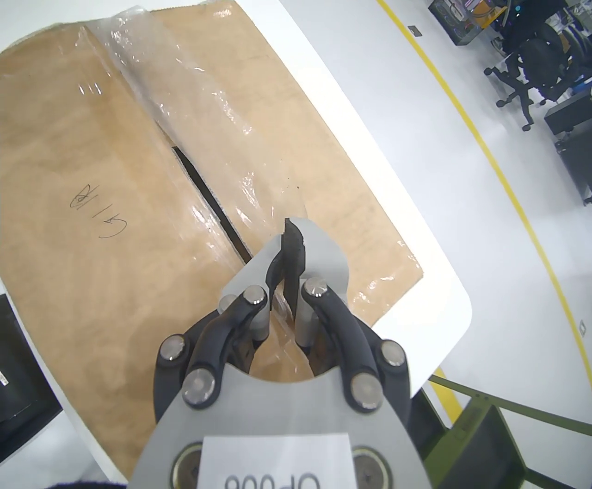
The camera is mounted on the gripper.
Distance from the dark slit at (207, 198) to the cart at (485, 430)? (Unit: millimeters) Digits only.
966

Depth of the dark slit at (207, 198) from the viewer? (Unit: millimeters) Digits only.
152

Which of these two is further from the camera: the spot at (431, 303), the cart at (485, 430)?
cart at (485, 430)

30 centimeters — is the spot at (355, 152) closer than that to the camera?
no

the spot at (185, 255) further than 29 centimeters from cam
no

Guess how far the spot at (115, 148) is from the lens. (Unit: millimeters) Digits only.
141

